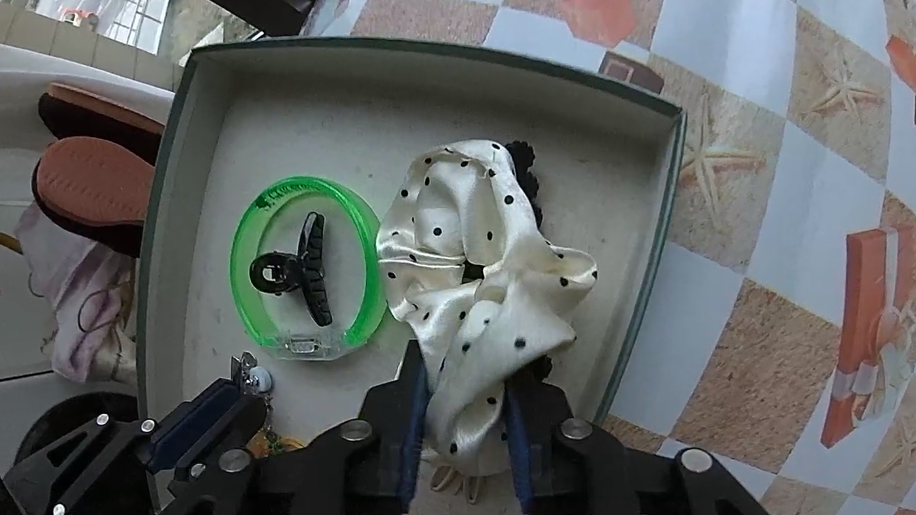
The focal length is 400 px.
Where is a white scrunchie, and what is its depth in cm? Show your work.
Position in the image: (459, 208)
Opposite edges: (410, 325), (595, 275)
Size in pixels = sqrt((595 - 410)^2 + (325 - 275)^2) = 192 px
Actual size ≈ 5.2 cm
Distance = focal length * actual size / size in pixels = 400 * 5.2 / 192 = 10.8 cm
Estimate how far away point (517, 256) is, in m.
0.10
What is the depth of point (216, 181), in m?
0.18
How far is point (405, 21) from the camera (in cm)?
15.3
